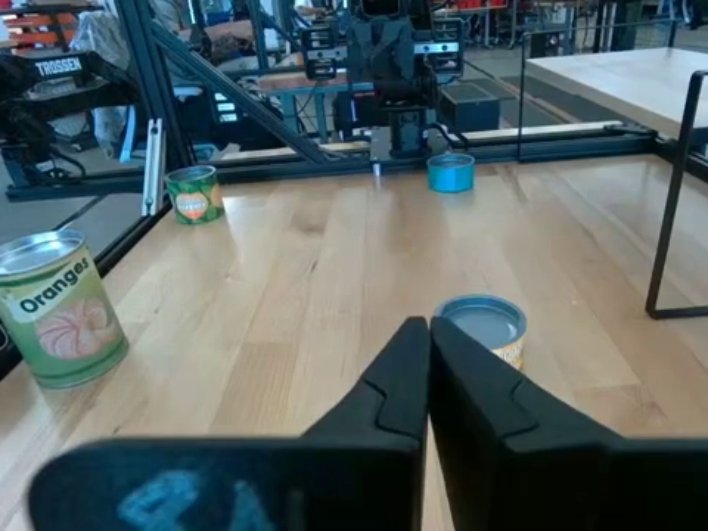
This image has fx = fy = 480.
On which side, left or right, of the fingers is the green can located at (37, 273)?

Left.

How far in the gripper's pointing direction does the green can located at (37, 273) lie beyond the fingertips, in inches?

7.7in.

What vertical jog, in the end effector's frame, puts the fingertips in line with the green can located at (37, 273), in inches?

2.5in down.

